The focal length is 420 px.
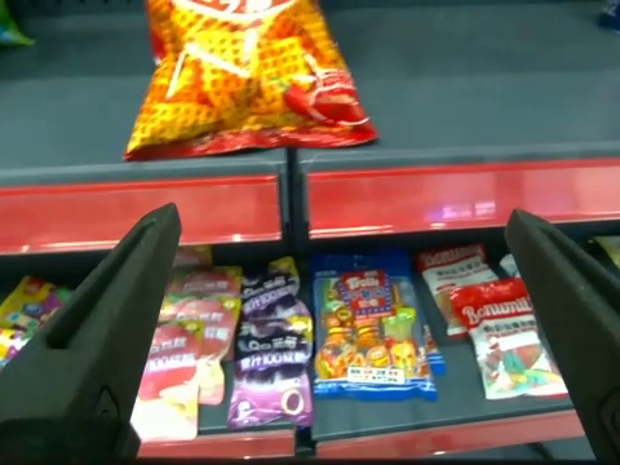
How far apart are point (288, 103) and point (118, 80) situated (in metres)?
0.171

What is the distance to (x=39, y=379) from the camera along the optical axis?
70 mm

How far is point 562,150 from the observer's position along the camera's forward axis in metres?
0.256

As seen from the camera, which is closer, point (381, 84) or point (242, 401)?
point (381, 84)

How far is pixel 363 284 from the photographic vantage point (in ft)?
2.053

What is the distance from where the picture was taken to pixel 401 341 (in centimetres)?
57.0

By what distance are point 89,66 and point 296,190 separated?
22.7cm

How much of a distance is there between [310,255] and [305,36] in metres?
0.459

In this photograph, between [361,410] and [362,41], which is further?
[361,410]

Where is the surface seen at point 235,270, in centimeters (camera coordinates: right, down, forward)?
(-11.8, 6.1, 67.3)

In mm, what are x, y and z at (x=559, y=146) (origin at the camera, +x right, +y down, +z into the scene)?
(150, -52, 256)

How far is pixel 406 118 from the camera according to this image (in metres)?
0.289

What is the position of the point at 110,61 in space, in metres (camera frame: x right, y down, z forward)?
(-0.168, -0.143, 0.360)

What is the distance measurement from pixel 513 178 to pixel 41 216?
279 millimetres

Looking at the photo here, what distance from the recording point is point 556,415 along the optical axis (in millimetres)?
535

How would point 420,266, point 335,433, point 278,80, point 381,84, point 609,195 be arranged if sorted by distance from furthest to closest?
point 420,266, point 335,433, point 381,84, point 609,195, point 278,80

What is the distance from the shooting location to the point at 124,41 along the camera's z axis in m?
0.389

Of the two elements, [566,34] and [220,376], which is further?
[220,376]

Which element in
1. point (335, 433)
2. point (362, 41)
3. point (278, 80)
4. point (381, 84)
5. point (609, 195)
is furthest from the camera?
point (335, 433)

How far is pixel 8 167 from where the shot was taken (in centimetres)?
25.2

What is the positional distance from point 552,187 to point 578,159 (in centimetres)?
2.2

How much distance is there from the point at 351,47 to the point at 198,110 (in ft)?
0.658

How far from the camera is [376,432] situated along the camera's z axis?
0.520 metres
